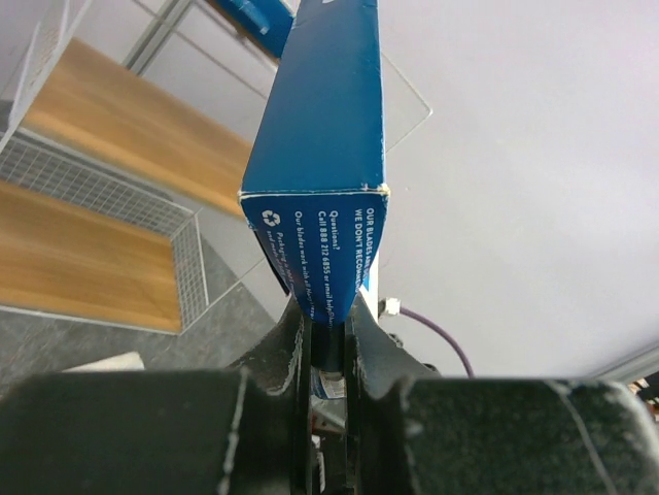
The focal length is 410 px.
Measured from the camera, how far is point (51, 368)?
1.489ft

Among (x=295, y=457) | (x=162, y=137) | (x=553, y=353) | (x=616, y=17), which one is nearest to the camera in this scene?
(x=295, y=457)

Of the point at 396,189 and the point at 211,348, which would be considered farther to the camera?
the point at 396,189

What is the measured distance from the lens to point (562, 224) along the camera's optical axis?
68.1 centimetres

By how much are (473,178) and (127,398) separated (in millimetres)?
722

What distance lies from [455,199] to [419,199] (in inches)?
2.47

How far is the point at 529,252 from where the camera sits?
70.7 cm

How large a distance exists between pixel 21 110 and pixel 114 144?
0.239ft

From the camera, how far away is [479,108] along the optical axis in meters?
0.661

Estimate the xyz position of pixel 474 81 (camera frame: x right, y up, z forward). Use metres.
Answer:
(0.225, 0.271, 0.652)

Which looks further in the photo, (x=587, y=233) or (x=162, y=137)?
(x=587, y=233)

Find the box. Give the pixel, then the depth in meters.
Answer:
(323, 154), 0.090 meters

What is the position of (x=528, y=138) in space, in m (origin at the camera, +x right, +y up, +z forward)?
(0.317, 0.181, 0.656)

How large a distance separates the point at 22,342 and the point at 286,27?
0.440 metres

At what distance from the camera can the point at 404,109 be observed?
471 mm

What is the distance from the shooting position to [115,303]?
0.551 m

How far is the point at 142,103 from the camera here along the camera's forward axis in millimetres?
456

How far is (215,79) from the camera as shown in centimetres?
75.7

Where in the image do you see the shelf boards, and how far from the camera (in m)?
(113, 134), 0.383 m
